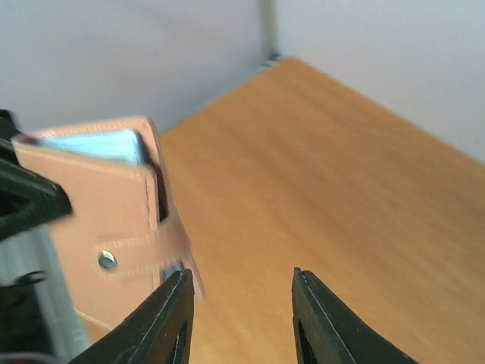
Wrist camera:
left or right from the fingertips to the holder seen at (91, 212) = left
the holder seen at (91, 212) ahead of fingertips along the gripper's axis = 5.2cm
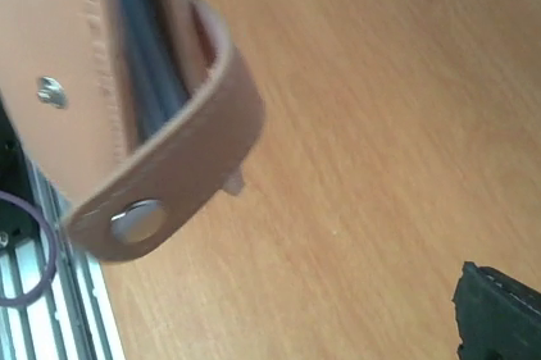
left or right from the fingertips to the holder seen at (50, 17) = left
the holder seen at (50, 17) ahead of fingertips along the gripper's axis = 2.2cm
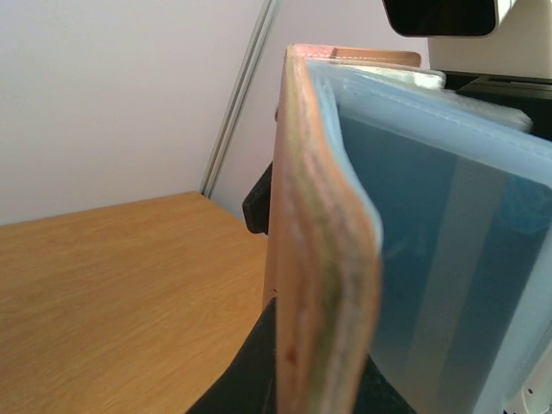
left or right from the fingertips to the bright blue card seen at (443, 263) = right
